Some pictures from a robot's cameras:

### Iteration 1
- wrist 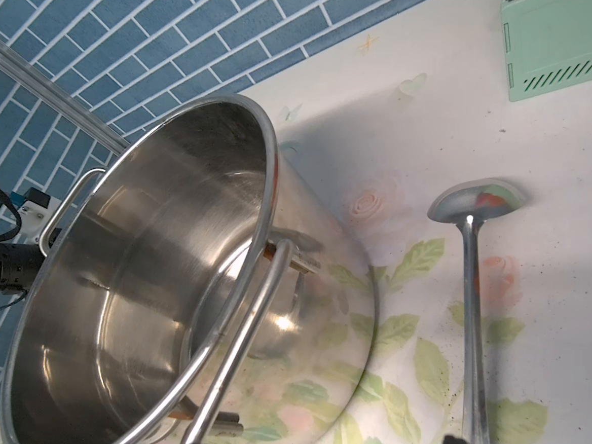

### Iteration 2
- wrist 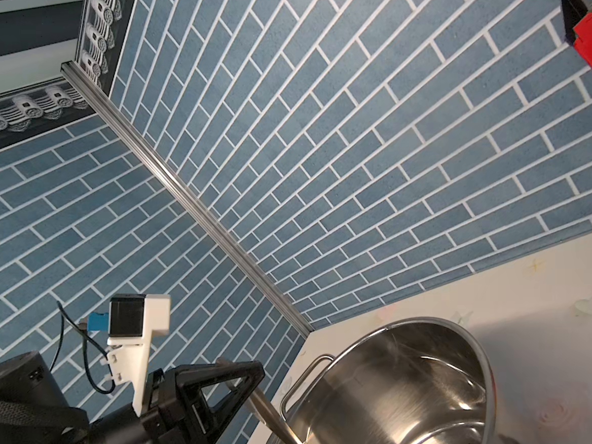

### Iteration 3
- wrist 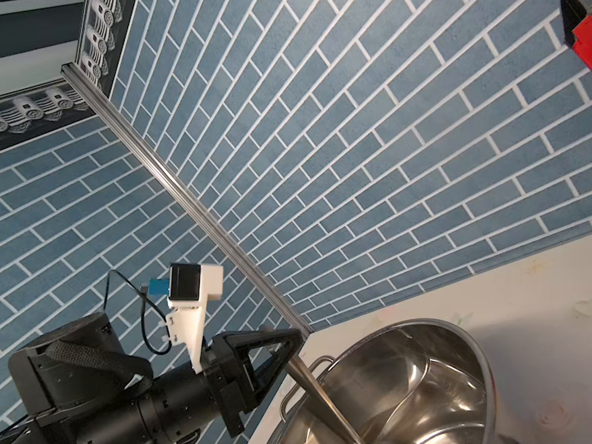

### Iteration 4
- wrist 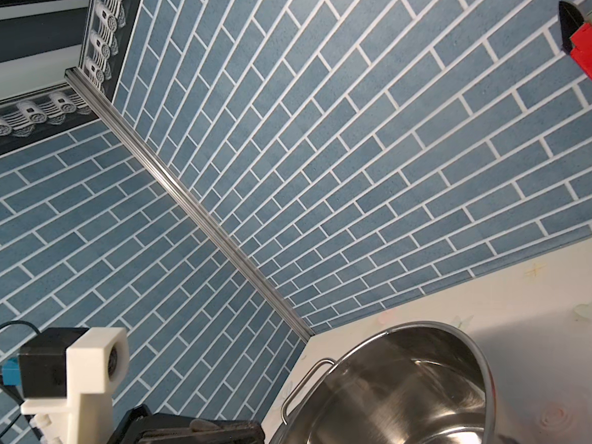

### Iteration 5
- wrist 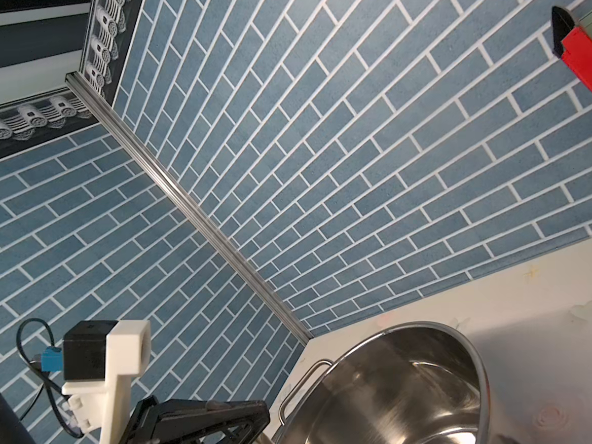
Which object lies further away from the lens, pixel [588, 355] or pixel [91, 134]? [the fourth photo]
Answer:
pixel [91, 134]
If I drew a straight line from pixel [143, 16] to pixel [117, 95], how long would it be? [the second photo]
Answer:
approx. 24cm
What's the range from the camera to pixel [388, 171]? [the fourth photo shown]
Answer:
approx. 69cm
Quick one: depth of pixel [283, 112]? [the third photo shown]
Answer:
approx. 74cm
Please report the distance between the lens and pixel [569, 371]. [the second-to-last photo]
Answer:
approx. 38cm
